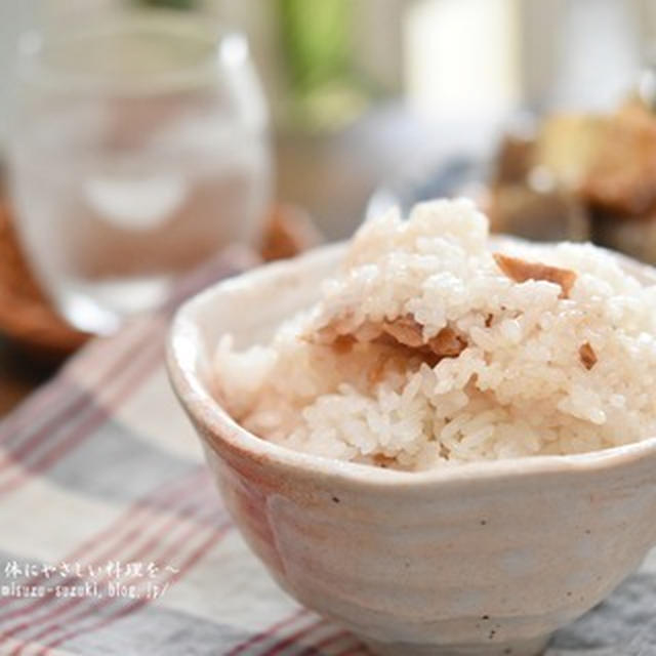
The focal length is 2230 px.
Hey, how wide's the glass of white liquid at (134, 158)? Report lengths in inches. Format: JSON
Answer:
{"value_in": 3.0}
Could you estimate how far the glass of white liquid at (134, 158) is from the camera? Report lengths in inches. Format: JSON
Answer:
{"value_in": 25.5}
